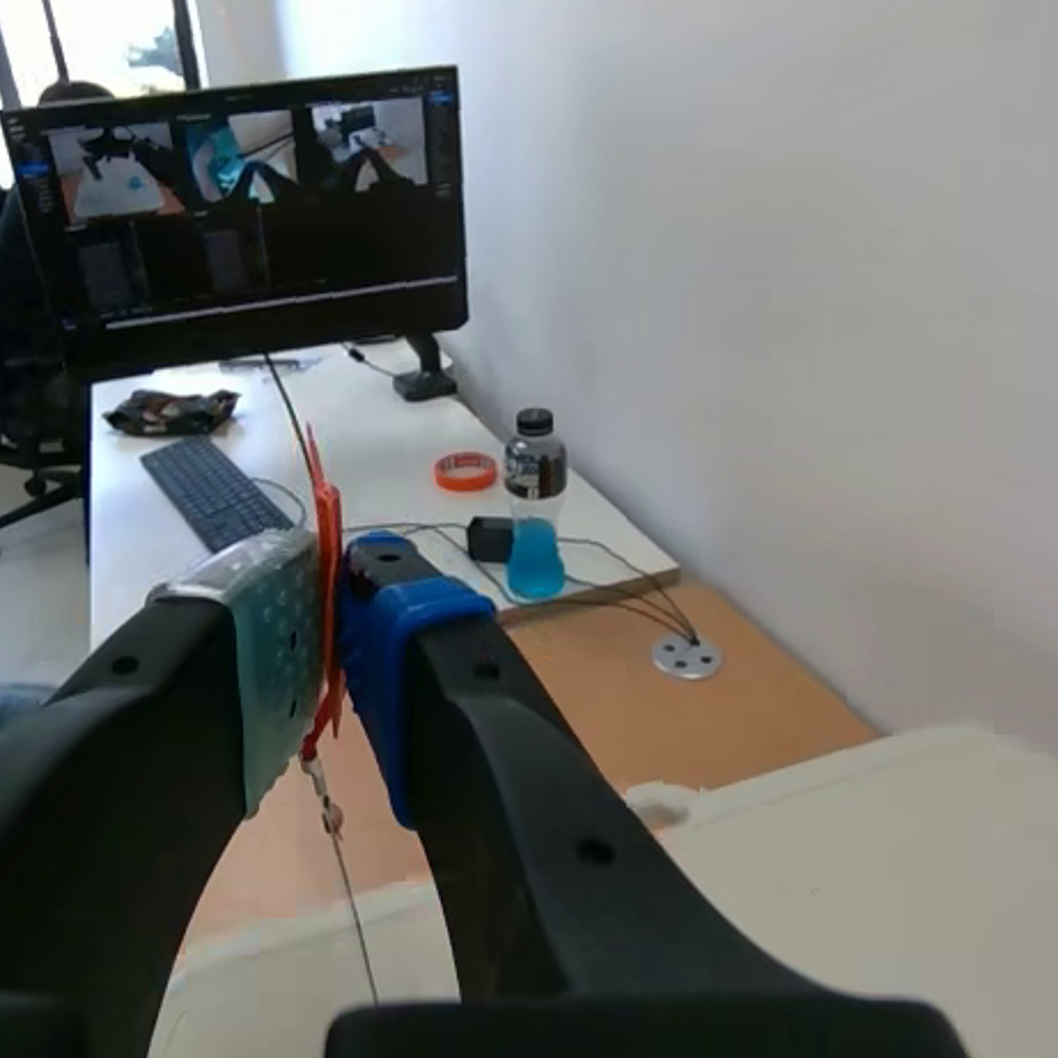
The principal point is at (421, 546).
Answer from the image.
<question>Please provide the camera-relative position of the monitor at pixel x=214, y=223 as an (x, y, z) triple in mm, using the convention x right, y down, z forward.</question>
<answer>(-286, -451, 1252)</answer>
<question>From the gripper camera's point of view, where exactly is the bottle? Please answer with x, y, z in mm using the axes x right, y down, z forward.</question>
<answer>(125, -87, 971)</answer>
